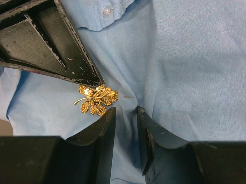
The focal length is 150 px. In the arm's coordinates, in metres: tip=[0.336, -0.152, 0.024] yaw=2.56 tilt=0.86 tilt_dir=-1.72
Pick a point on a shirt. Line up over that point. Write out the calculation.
Shirt: at (184, 57)
Going straight down, the gripper lands at: (126, 111)
Offset right in the image ~ 0.053 m
Offset up in the image ~ 0.049 m
Image right, in the arm's axes = (cos(yaw), sin(yaw)) = (cos(2.56), sin(2.56)) = (-0.836, 0.549)
Image up, in the arm's axes = (-sin(yaw), cos(yaw)) = (-0.549, -0.836)
Move = offset right * image right + offset up * image up = 0.053 * (-0.836, 0.549) + 0.049 * (-0.549, -0.836) = (-0.071, -0.012) m
Target = tip + move = (0.336, -0.152) + (-0.071, -0.012) = (0.265, -0.164) m
Distance to move = sqrt((-0.071)**2 + (-0.012)**2) = 0.072 m
Lined up already (within 0.02 m)? 0.072 >= 0.02, so no
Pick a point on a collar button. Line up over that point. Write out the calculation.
Collar button: at (106, 11)
Going straight down, the gripper lands at: (126, 111)
Offset right in the image ~ -0.016 m
Offset up in the image ~ 0.096 m
Image right, in the arm's axes = (cos(yaw), sin(yaw)) = (cos(2.56), sin(2.56)) = (-0.836, 0.549)
Image up, in the arm's axes = (-sin(yaw), cos(yaw)) = (-0.549, -0.836)
Move = offset right * image right + offset up * image up = -0.016 * (-0.836, 0.549) + 0.096 * (-0.549, -0.836) = (-0.039, -0.089) m
Target = tip + move = (0.336, -0.152) + (-0.039, -0.089) = (0.297, -0.241) m
Distance to move = sqrt((-0.039)**2 + (-0.089)**2) = 0.097 m
Lined up already (within 0.02 m)? 0.097 >= 0.02, so no
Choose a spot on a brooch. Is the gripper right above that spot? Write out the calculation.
Brooch: at (96, 100)
Going straight down, the gripper lands at: (126, 111)
Offset right in the image ~ -0.032 m
Offset up in the image ~ 0.010 m
Image right, in the arm's axes = (cos(yaw), sin(yaw)) = (cos(2.56), sin(2.56)) = (-0.836, 0.549)
Image up, in the arm's axes = (-sin(yaw), cos(yaw)) = (-0.549, -0.836)
Move = offset right * image right + offset up * image up = -0.032 * (-0.836, 0.549) + 0.010 * (-0.549, -0.836) = (0.021, -0.026) m
Target = tip + move = (0.336, -0.152) + (0.021, -0.026) = (0.357, -0.178) m
Distance to move = sqrt(0.021**2 + (-0.026)**2) = 0.033 m
Lined up (within 0.02 m)? 0.033 >= 0.02, so no
